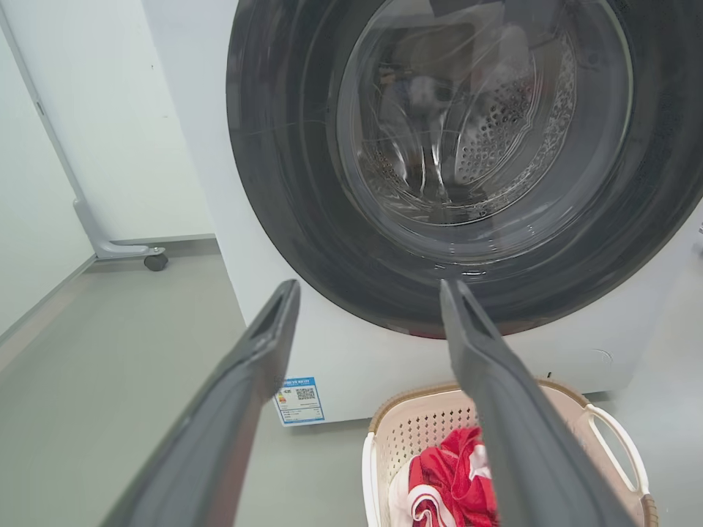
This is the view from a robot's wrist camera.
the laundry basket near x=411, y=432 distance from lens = 20 inches
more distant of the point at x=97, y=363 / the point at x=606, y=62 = the point at x=97, y=363
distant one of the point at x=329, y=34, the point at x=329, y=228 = the point at x=329, y=228
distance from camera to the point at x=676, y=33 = 11 inches
